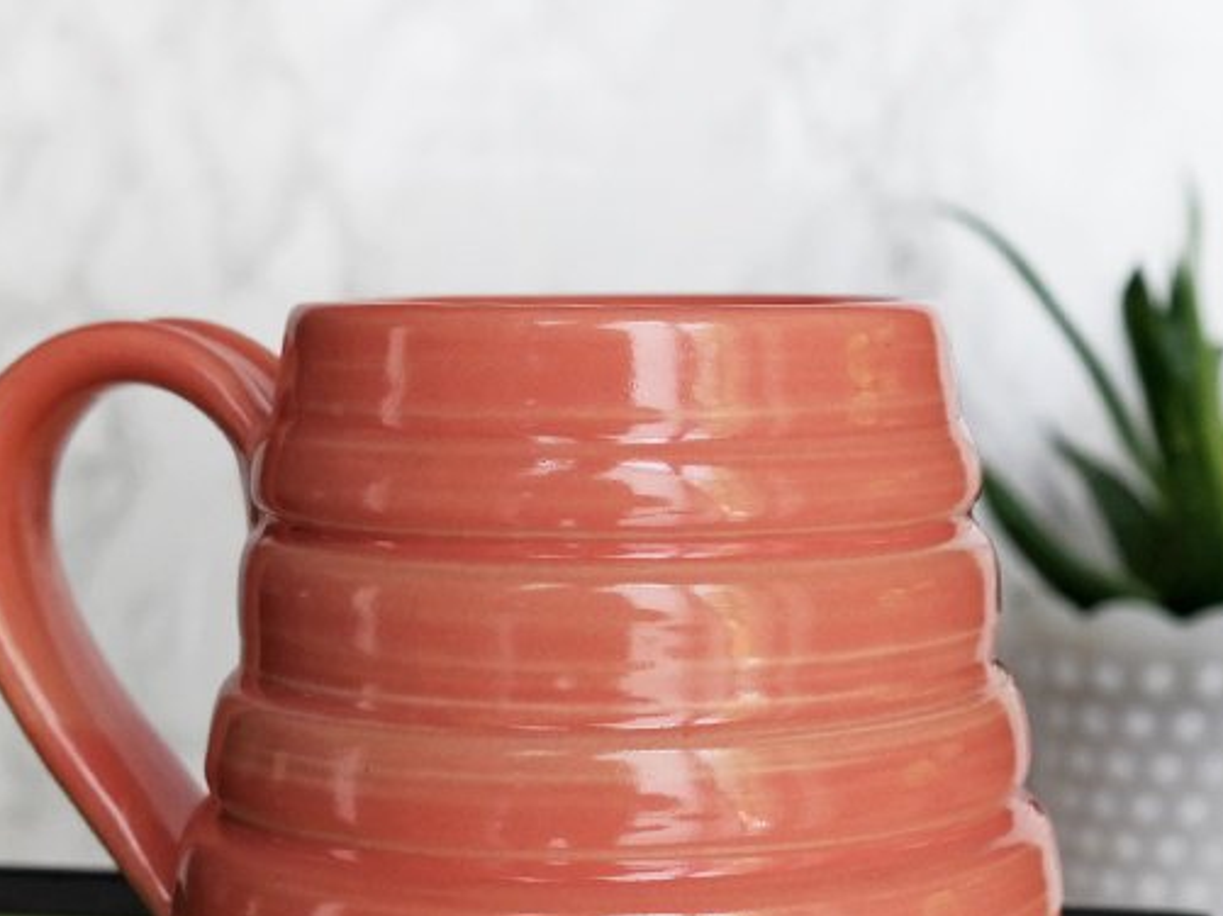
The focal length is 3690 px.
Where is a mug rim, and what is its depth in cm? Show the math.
Pixel: (605, 303)
Edge pixels: (293, 308), (922, 303)
Apparent size = √((922 − 293)² + (308 − 303)²) = 629 px
True size ≈ 7.1 cm
Distance from the camera = focal length × true size / apparent size = 3690 × 7.1 / 629 = 41.7 cm
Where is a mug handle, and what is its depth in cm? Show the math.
Pixel: (40, 588)
Edge pixels: (88, 325), (152, 914)
Apparent size = √((152 − 88)² + (914 − 325)²) = 592 px
True size ≈ 7.3 cm
Distance from the camera = focal length × true size / apparent size = 3690 × 7.3 / 592 = 45.5 cm
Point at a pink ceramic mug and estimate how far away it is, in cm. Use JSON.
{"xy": [563, 717], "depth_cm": 40.9}
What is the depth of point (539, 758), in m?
0.408
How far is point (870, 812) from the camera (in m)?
0.418
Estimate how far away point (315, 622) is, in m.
0.423
